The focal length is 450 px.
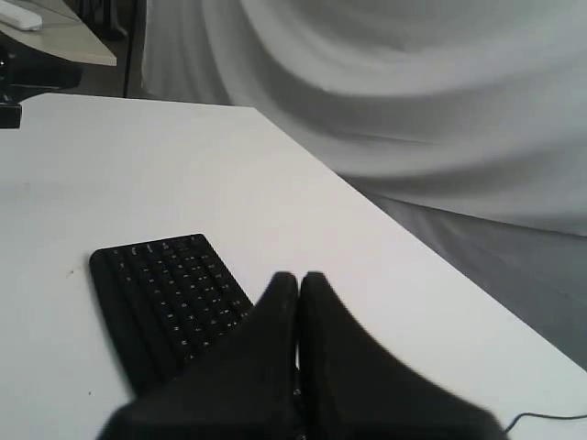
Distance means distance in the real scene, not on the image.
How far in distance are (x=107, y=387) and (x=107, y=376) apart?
0.011m

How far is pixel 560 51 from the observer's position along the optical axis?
3.387 ft

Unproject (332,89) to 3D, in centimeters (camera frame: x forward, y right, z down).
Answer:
(148.7, 13.0, -37.0)

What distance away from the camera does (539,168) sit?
1.097 metres

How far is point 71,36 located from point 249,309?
1.553m

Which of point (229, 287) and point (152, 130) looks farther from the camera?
point (152, 130)

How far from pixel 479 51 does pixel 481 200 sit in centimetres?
38.4

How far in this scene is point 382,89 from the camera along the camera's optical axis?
1.358 meters

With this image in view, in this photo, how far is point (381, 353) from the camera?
7.7 centimetres

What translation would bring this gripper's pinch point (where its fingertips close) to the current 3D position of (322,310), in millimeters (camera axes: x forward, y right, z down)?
(-27, 4, -11)

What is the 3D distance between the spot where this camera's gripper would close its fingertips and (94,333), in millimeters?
394

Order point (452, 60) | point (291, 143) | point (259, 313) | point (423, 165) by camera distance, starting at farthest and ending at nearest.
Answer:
point (423, 165)
point (452, 60)
point (291, 143)
point (259, 313)

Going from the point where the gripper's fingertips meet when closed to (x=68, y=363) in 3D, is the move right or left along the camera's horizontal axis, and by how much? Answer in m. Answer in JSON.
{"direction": "left", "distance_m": 0.204}

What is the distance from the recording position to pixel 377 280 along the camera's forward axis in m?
0.655

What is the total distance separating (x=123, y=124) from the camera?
882mm

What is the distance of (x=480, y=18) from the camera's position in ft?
3.786

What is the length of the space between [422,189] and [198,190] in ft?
2.633

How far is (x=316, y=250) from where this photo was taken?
679 millimetres

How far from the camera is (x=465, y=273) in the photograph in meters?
1.287

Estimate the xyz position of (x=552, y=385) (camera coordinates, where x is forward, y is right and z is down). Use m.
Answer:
(0.569, 0.324, 0.230)

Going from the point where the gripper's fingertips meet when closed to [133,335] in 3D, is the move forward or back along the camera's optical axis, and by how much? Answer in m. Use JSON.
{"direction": "forward", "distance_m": 0.320}

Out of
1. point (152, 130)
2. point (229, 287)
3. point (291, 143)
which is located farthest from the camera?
point (291, 143)

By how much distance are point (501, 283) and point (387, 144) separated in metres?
0.507

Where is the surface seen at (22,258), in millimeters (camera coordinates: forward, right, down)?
(507, -301, 64)

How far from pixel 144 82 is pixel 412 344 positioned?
2.298 m

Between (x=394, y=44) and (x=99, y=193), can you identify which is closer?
(x=99, y=193)

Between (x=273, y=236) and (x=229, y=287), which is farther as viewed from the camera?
(x=273, y=236)
